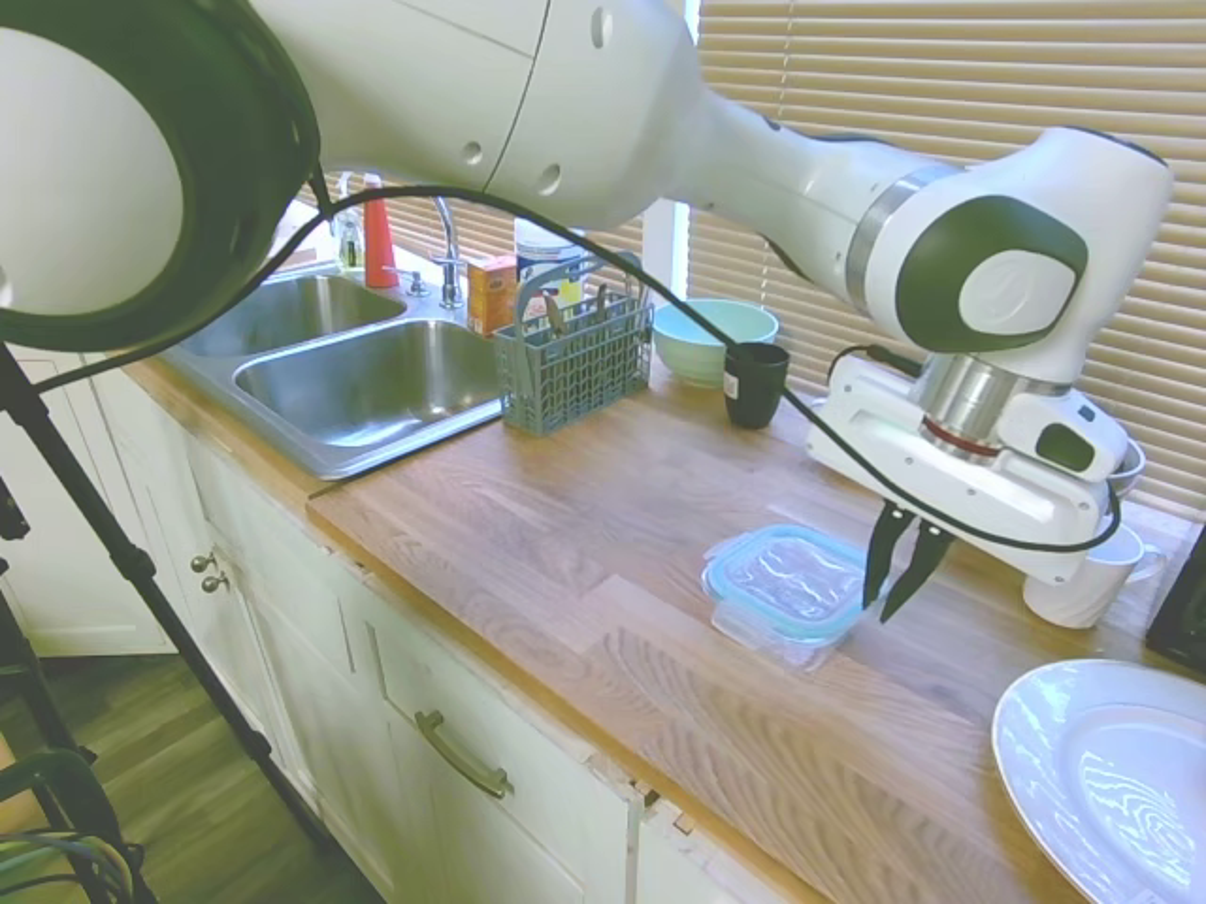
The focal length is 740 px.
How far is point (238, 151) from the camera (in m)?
0.210
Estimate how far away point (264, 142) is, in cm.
22.0
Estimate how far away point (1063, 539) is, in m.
0.460
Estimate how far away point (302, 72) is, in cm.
24.3
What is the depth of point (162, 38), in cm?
19.5
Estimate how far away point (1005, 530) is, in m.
0.482
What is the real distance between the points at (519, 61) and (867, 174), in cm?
24.1
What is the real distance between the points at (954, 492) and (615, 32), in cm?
37.3
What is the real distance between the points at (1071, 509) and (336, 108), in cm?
45.3
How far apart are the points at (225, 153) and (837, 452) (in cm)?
45.0
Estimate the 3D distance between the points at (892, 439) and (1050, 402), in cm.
10.5
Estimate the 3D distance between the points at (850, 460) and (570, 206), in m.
0.327
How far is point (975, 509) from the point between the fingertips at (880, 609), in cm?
12.3
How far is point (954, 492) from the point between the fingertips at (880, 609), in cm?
12.4
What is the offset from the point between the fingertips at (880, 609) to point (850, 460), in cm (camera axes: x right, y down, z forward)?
-3.4, -11.6, -3.3
